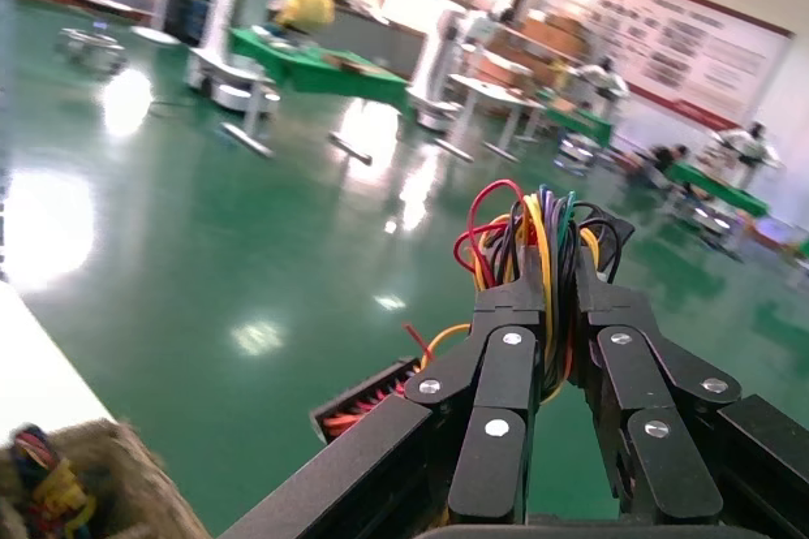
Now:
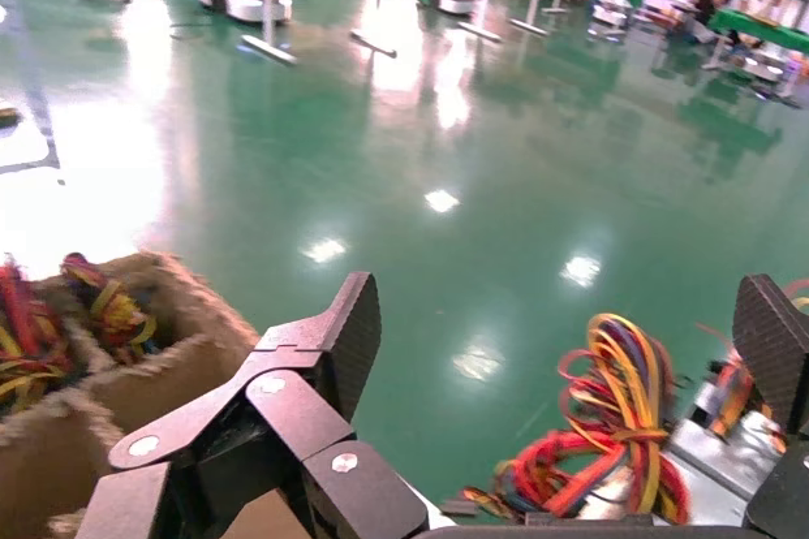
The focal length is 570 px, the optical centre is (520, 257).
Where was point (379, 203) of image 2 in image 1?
[330, 311]
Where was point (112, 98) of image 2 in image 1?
[75, 167]
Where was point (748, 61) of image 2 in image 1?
[698, 212]
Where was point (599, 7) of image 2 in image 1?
[568, 142]
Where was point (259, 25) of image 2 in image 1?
[242, 114]
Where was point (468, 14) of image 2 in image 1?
[445, 132]
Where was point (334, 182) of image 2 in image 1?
[287, 284]
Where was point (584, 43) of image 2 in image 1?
[550, 173]
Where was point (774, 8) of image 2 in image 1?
[725, 169]
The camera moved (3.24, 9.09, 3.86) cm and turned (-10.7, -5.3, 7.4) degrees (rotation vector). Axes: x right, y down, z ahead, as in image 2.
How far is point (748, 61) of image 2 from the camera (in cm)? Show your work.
In image 1: (698, 212)
Lens distortion: small
With the camera's turn undone = (698, 212) rotated by (10.7, 5.3, -7.4) degrees = (751, 70)
Parallax in y = 70 - 61 = 9 px, too small to triangulate
Estimated depth ~ 573.5 cm
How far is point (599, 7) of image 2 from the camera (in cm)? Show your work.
In image 1: (568, 142)
Lens distortion: small
With the camera's turn undone = (568, 142) rotated by (10.7, 5.3, -7.4) degrees = (603, 14)
Parallax in y = 14 - 7 = 7 px, too small to triangulate
Estimated depth ~ 645.7 cm
